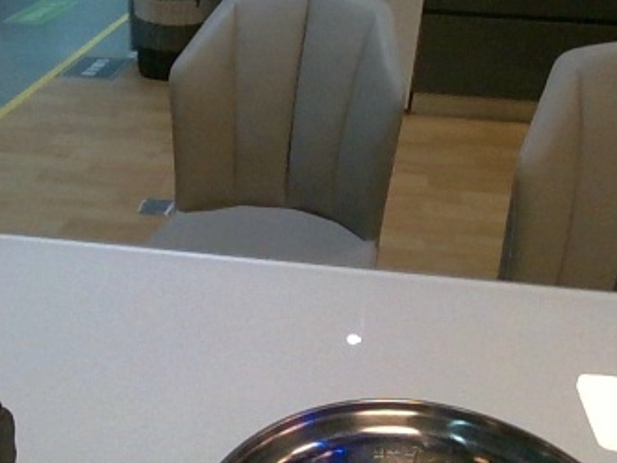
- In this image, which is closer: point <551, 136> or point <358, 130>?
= point <551, 136>
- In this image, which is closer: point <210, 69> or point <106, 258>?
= point <106, 258>
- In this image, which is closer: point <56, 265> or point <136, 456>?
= point <136, 456>
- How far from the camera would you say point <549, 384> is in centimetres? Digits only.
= 69.0
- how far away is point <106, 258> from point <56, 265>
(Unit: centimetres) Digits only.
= 5.8
